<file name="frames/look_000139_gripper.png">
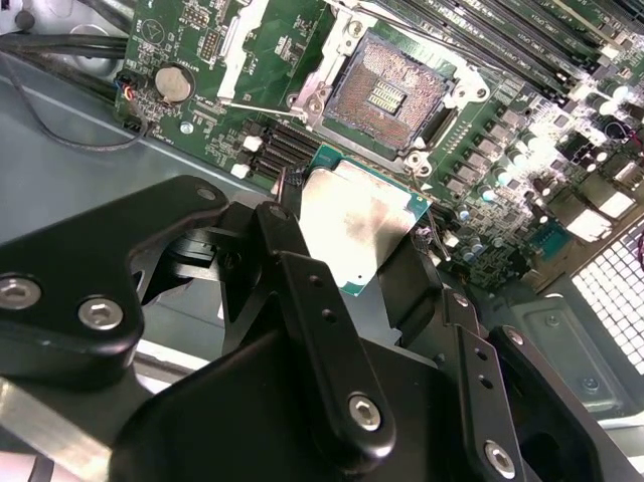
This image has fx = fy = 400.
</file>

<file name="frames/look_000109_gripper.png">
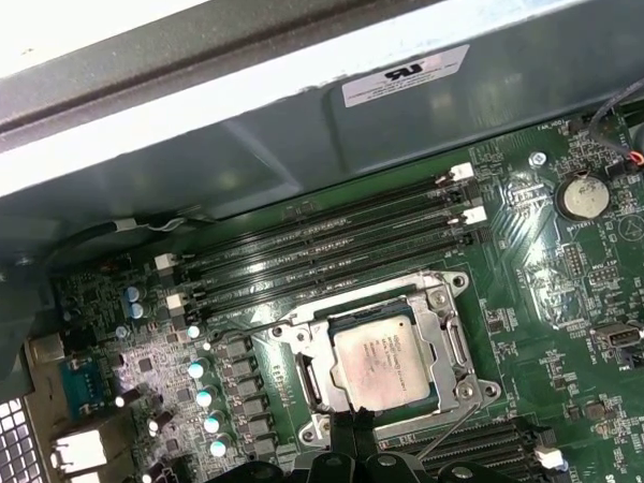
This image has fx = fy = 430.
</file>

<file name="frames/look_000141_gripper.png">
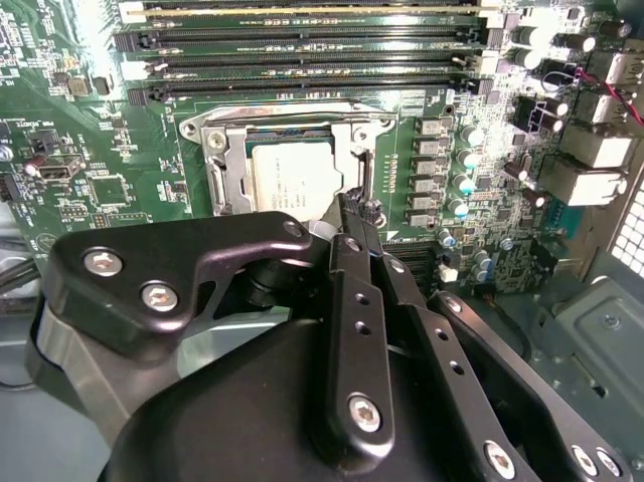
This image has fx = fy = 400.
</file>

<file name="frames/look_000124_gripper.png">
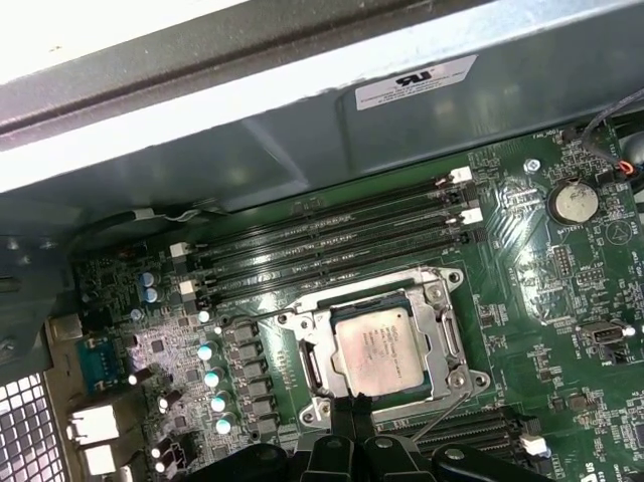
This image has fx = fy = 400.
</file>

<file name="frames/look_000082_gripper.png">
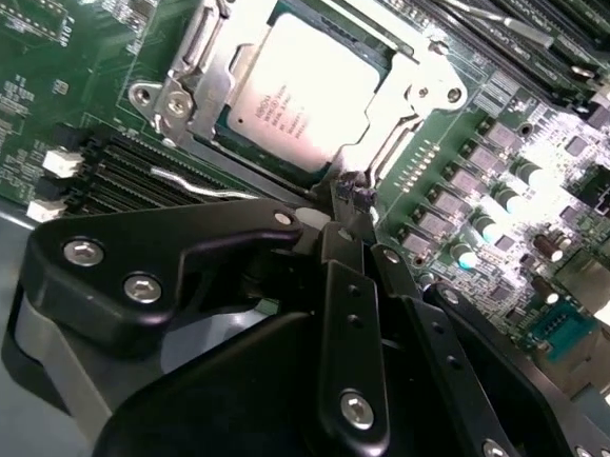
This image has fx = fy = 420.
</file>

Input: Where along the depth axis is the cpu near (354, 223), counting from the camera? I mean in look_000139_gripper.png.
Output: 14.7 centimeters
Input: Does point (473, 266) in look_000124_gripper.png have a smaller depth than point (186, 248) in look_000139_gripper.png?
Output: nope
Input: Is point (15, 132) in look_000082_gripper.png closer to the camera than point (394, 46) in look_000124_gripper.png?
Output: nope
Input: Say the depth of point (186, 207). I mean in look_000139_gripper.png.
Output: 9.9 centimeters
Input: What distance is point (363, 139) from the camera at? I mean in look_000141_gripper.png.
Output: 19.3 centimeters
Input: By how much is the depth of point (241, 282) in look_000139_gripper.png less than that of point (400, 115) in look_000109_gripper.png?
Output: 2.4 centimeters
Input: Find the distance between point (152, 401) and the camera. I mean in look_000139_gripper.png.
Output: 6.1 centimeters
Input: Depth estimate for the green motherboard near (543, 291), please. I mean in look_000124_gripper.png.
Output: 20.3 centimeters
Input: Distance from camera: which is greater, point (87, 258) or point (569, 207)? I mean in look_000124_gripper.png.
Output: point (87, 258)
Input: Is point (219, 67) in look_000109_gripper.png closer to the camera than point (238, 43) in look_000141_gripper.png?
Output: yep
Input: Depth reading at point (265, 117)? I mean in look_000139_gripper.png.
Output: 24.2 centimeters
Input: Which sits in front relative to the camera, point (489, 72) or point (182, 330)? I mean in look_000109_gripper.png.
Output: point (489, 72)
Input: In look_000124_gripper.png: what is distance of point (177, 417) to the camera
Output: 22.5 centimeters
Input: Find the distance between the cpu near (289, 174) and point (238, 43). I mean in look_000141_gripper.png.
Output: 6.2 centimeters
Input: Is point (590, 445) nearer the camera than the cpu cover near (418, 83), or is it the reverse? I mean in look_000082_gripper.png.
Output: point (590, 445)
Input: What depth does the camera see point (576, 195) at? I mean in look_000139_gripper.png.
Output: 25.5 centimeters
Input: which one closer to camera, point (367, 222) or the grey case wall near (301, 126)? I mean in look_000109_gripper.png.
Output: the grey case wall near (301, 126)
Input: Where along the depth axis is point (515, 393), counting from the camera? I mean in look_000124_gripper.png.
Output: 20.5 centimeters
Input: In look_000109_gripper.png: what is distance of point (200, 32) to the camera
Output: 6.7 centimeters
